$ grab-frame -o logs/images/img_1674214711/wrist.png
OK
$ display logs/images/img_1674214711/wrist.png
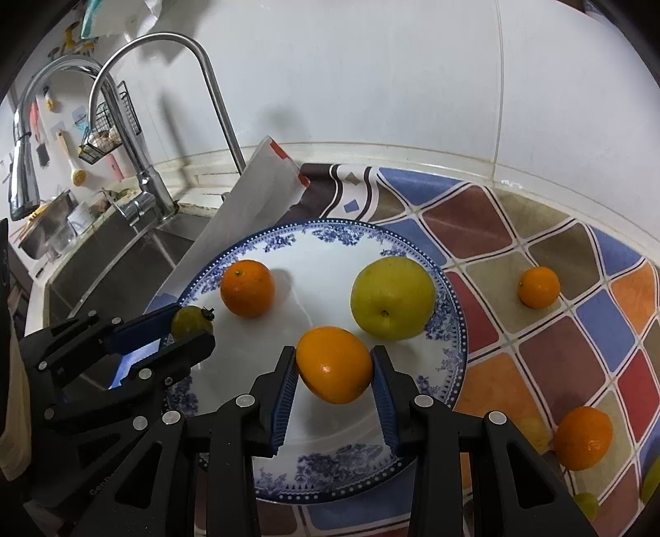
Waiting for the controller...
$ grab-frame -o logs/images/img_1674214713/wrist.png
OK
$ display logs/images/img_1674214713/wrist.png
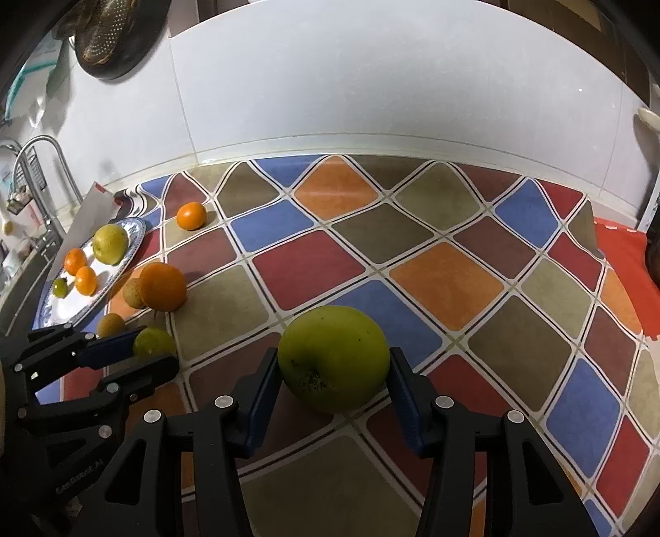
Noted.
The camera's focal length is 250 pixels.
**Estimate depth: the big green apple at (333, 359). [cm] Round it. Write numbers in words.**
Nine centimetres

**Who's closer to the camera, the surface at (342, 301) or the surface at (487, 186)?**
The surface at (342, 301)

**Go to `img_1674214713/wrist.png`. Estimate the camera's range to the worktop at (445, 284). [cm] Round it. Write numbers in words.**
Seventeen centimetres

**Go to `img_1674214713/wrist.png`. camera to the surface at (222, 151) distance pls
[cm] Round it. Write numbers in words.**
Twenty-eight centimetres

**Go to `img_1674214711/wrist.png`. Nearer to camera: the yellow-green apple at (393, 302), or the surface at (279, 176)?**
The yellow-green apple at (393, 302)

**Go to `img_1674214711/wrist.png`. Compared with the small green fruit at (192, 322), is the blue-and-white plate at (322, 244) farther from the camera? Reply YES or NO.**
YES

